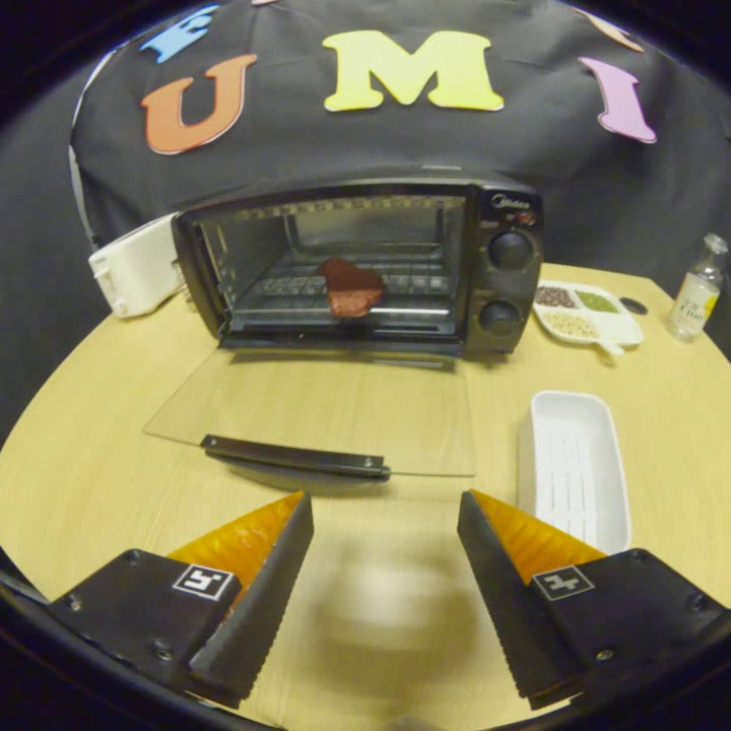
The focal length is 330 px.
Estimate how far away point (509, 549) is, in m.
0.09
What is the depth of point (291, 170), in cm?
53.9
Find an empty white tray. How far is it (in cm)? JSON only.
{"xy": [573, 467], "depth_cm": 21.3}
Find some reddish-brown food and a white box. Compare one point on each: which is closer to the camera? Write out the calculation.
Reddish-brown food: pixel (349, 287), depth ~ 32.9 cm
White box: pixel (136, 269), depth ~ 40.1 cm
Depths: 32.9 < 40.1
Answer: reddish-brown food
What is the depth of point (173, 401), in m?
0.30
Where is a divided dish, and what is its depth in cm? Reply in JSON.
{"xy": [587, 313], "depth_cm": 38.0}
